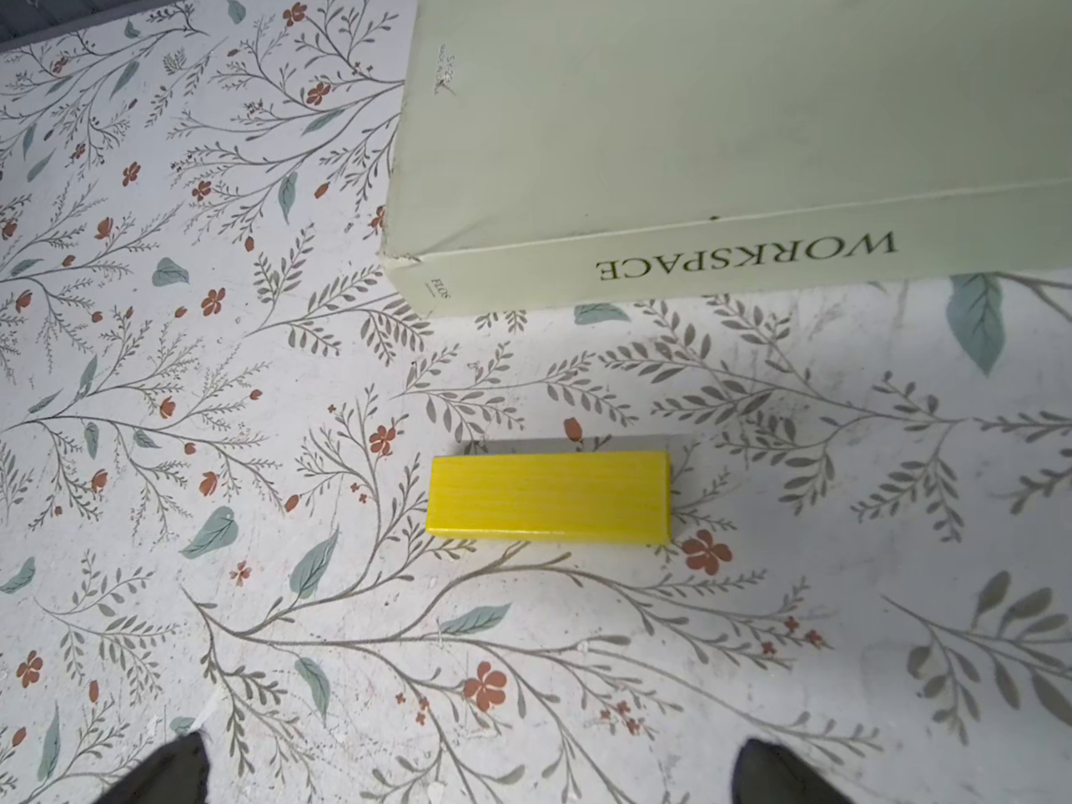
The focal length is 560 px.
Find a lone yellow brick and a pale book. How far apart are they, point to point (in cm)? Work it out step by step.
Lone yellow brick: at (550, 495), depth ~ 20.4 cm
Pale book: at (740, 92), depth ~ 19.2 cm
Offset in the image plane ~ 14.4 cm
Depth offset = 20.4 - 19.2 = 1.2 cm
Distance = sqrt(offset in the image plane**2 + depth offset**2) = sqrt(14.4**2 + 1.2**2) = 14.4 cm
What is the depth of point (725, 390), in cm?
20.7
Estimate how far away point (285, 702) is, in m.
0.232
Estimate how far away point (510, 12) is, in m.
0.238
